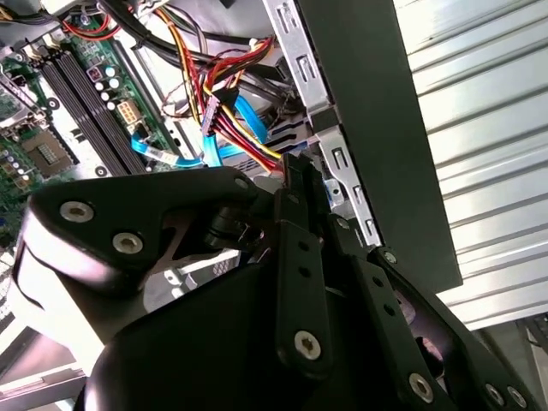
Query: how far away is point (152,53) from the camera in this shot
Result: 30.4 cm.
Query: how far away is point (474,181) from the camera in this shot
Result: 35.9 cm.
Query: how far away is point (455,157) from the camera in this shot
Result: 34.8 cm.
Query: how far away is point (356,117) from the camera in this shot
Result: 15.8 cm.
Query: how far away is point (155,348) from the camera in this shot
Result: 6.0 cm.
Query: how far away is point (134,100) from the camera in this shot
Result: 31.2 cm.
